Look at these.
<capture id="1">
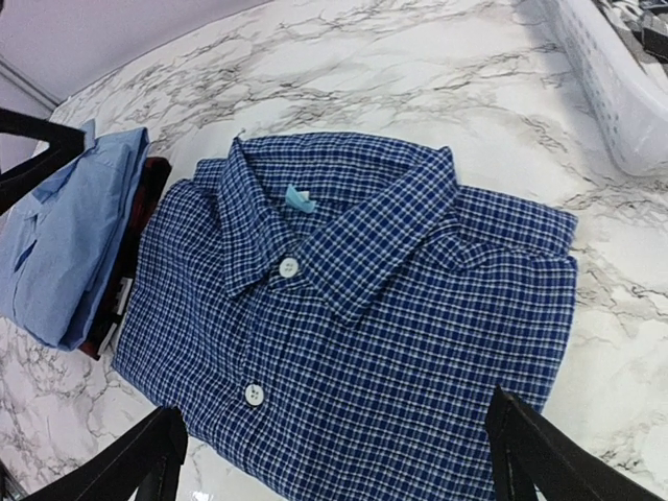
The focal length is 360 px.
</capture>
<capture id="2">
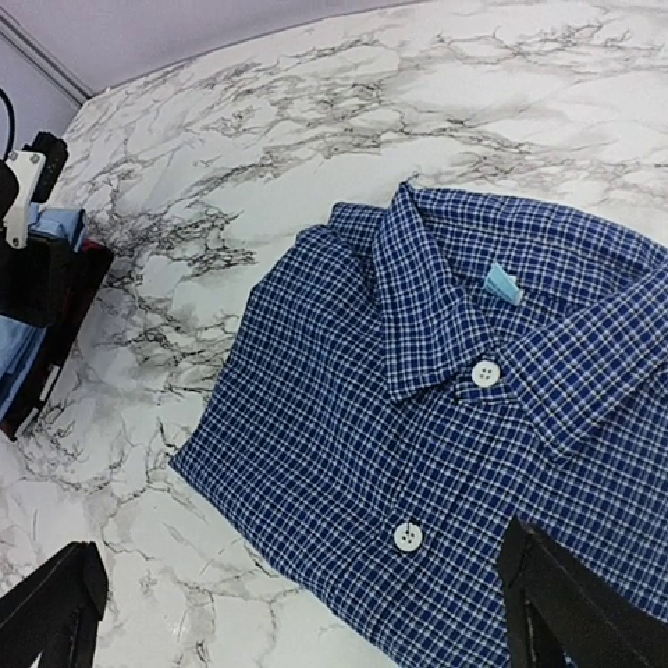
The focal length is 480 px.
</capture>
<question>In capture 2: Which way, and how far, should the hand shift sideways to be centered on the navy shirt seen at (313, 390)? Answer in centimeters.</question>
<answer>1.3 cm to the right.</answer>
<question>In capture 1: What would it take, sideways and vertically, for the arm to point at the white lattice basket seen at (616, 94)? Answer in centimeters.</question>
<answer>15.6 cm to the right / 10.2 cm up.</answer>
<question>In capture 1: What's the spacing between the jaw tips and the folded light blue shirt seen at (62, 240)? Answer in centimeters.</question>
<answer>Approx. 31.2 cm.</answer>
